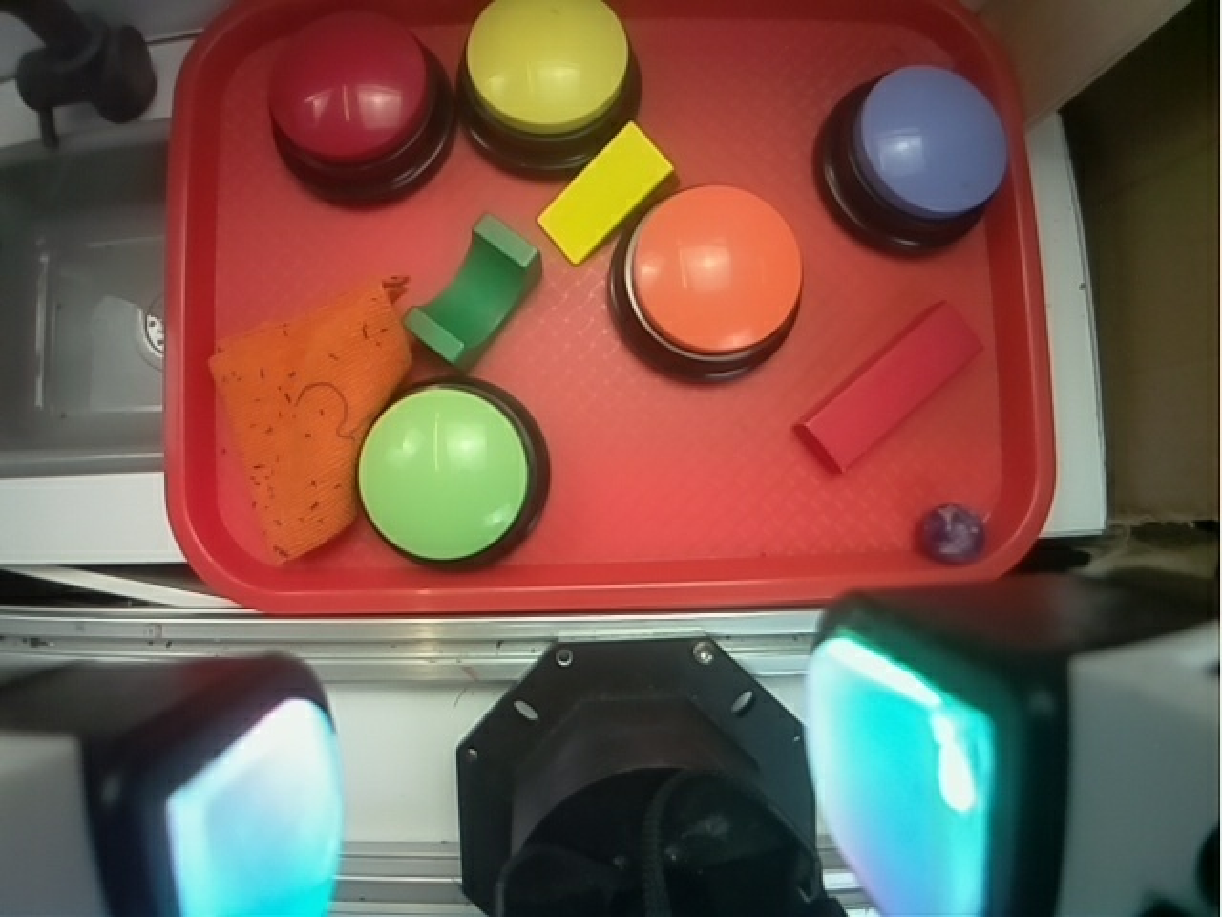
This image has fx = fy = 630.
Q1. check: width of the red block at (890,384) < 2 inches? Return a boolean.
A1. true

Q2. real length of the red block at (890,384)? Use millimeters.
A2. 95 millimeters

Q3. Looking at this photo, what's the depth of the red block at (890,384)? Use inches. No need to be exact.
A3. 11 inches

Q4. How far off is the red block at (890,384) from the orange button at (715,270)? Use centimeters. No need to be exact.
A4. 10 centimeters

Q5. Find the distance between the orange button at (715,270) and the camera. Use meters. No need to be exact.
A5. 0.26 meters

